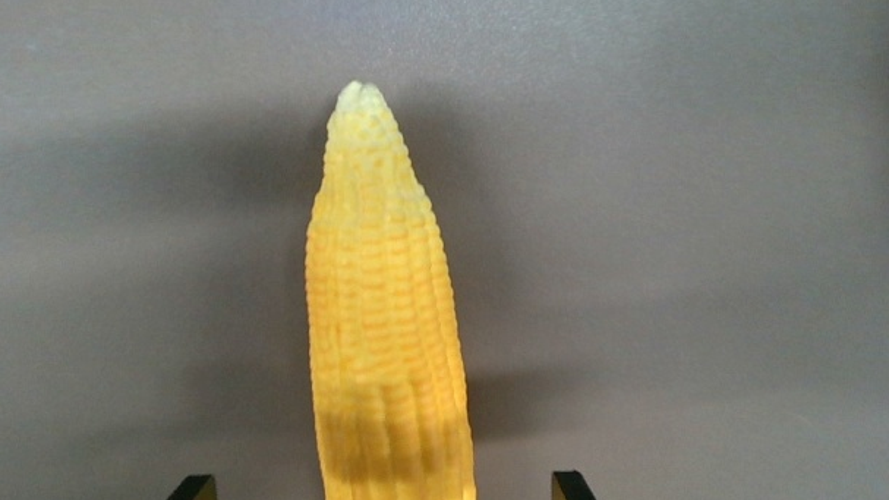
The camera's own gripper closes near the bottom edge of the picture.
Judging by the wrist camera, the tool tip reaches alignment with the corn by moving up.
